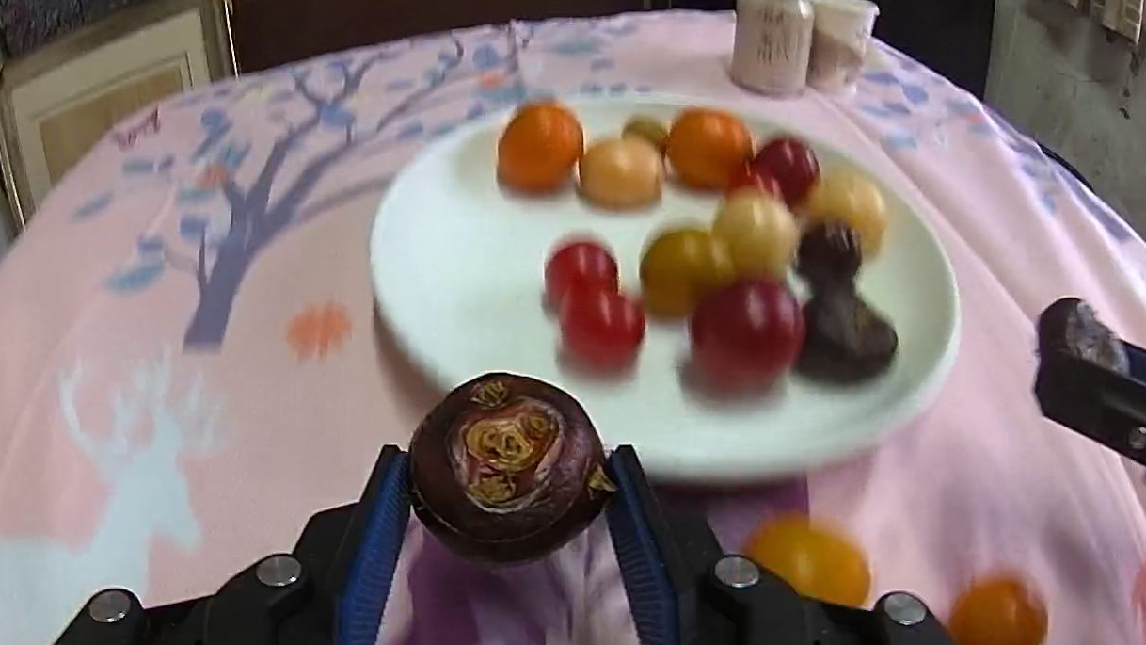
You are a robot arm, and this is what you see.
Determine the physical width of the red tomato at (599,322). Round it. Write numbers in words. Three centimetres.
The dark purple fruit at (505,462) — how wide is it in reality? Round it. Write numbers in words. Four centimetres.
depth of the can at (772,33)
Round it. Write numbers in words. Thirty-eight centimetres.
Let me know the depth of the red tomato at (599,322). Round it. Write numbers in words. Nineteen centimetres.
What's the distance from my viewpoint to the white plate at (458,249)? Round it. Write numbers in words. Twenty-six centimetres.
